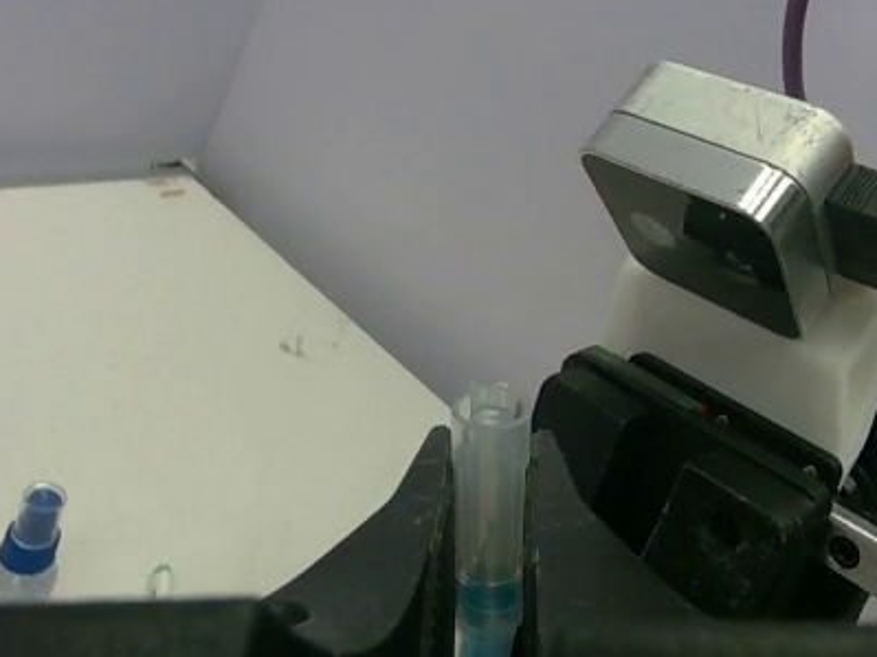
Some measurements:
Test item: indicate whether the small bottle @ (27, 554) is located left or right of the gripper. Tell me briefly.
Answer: To bring the tool in line with the small bottle @ (27, 554), nudge it left.
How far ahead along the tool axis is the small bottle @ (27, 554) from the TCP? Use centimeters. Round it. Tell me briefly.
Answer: The approach-axis offset between the TCP and the small bottle @ (27, 554) is 10 cm.
